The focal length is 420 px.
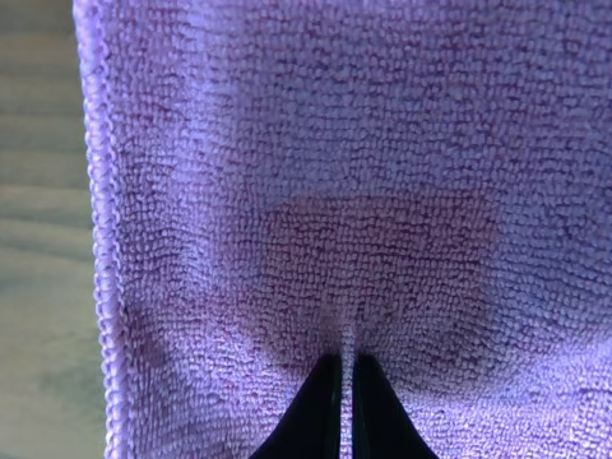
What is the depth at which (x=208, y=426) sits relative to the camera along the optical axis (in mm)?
99

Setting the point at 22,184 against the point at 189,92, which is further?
the point at 22,184

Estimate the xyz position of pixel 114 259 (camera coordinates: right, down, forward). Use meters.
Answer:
(-0.036, 0.006, 0.082)

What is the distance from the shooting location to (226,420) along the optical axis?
0.097 m

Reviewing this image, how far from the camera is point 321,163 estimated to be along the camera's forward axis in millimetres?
69

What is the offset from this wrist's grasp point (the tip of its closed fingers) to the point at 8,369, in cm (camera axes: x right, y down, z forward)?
(-8.4, 0.2, 1.7)

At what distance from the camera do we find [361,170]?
0.226ft

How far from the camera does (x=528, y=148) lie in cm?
6.3

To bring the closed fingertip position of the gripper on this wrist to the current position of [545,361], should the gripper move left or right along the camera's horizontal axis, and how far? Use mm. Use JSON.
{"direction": "right", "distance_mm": 38}

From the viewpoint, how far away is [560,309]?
7.0 cm

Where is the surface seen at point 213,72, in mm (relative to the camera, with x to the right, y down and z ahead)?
(-14, -25, 66)

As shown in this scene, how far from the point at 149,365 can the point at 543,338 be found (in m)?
0.080

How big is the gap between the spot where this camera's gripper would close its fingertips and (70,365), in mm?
67

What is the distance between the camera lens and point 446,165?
0.066 meters

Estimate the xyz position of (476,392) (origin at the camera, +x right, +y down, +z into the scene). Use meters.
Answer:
(0.035, 0.033, 0.082)

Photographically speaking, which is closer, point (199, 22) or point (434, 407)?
point (199, 22)

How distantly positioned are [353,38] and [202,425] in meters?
0.089

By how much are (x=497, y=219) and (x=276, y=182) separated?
38 millimetres

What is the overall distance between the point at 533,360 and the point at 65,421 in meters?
0.119

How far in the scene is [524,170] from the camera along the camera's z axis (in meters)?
0.064

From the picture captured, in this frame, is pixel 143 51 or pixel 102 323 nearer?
pixel 143 51

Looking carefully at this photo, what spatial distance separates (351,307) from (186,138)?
0.043 meters

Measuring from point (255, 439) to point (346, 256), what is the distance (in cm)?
5.5

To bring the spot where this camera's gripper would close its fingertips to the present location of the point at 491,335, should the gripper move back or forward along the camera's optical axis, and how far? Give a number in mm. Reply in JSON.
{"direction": "back", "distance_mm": 19}

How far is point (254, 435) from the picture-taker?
3.91 inches
